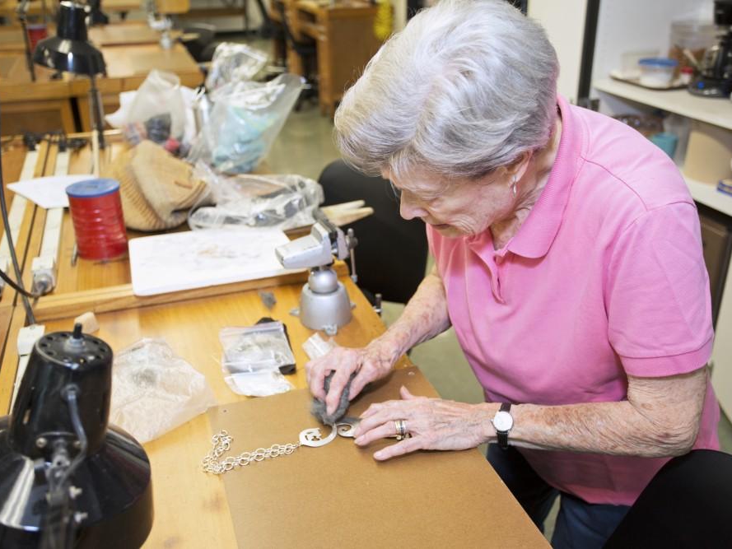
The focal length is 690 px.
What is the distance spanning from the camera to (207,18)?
9.27 metres

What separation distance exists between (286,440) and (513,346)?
1.34ft

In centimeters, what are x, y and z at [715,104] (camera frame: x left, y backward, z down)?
(-126, -248, -62)

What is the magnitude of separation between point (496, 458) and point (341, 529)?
2.23 feet

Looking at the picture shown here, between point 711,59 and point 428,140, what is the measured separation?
220 centimetres

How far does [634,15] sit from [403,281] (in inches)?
64.8

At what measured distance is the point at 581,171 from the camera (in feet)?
3.34

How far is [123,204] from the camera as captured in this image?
5.90 feet

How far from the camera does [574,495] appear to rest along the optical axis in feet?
4.24

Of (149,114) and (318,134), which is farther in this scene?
(318,134)

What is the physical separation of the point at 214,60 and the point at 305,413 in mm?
1735

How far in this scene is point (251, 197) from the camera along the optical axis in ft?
6.18

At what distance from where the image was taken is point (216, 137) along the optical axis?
2106 mm

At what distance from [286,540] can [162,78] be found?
1.93 m

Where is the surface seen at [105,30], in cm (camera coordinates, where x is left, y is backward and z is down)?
(173, -456, -162)

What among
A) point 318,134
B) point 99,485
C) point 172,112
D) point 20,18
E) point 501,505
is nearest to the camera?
point 99,485

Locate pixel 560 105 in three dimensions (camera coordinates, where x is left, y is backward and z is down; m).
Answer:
(-0.30, -1.06, -0.26)

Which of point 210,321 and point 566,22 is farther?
point 566,22

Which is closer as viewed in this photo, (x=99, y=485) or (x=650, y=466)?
(x=99, y=485)

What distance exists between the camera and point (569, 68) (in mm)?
3025

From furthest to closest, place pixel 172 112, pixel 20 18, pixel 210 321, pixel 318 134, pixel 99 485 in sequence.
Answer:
pixel 318 134
pixel 20 18
pixel 172 112
pixel 210 321
pixel 99 485

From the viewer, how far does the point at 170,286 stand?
1445 mm

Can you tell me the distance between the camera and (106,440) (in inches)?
22.0
